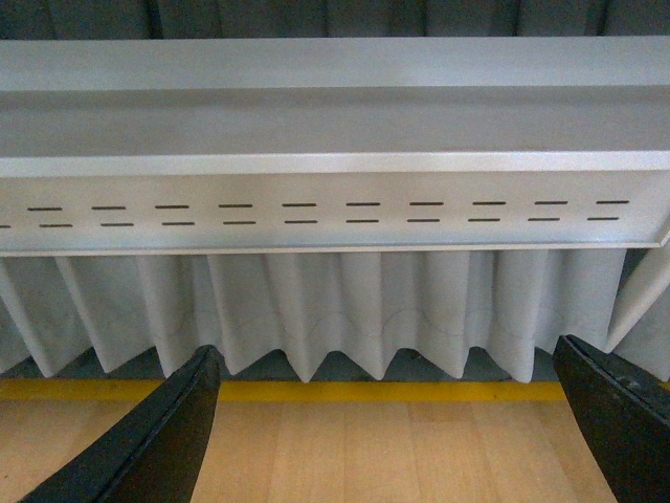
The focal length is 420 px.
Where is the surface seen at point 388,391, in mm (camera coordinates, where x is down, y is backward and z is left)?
(258, -798, -103)

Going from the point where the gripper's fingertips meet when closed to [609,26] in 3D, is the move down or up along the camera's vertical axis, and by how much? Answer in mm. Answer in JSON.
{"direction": "up", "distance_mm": 322}

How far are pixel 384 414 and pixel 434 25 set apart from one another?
636mm

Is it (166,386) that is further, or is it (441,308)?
(441,308)

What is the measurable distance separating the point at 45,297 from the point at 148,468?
0.896 m

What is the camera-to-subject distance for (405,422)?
2.458 ft

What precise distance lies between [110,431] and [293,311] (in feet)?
2.278

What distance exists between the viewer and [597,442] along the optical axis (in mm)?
85

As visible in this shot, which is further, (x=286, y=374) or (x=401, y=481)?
(x=286, y=374)

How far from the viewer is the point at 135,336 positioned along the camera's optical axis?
723 millimetres

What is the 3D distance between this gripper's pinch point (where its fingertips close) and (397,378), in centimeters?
75.0

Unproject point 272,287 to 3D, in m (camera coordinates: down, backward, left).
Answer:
(0.057, -0.769, 0.115)

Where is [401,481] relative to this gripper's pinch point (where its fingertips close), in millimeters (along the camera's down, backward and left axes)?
(338, -564, -98)

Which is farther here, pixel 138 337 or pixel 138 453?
pixel 138 337

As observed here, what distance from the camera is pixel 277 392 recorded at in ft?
2.598

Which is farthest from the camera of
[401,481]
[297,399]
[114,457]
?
[297,399]

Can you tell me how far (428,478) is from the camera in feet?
2.193

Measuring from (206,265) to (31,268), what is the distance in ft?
1.112

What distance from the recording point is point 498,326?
29.91 inches

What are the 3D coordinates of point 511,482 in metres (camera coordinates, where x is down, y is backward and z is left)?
(0.360, -0.658, -0.280)

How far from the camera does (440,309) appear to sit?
2.466 ft

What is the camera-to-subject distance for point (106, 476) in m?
0.063

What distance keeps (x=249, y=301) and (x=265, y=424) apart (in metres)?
0.223

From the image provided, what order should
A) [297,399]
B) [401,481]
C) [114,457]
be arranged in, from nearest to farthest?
[114,457] < [401,481] < [297,399]

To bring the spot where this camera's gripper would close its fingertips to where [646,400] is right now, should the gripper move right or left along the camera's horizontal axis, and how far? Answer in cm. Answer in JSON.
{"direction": "right", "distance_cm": 4.7}

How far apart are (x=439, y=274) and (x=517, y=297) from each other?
0.143 metres

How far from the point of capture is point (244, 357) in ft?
2.305
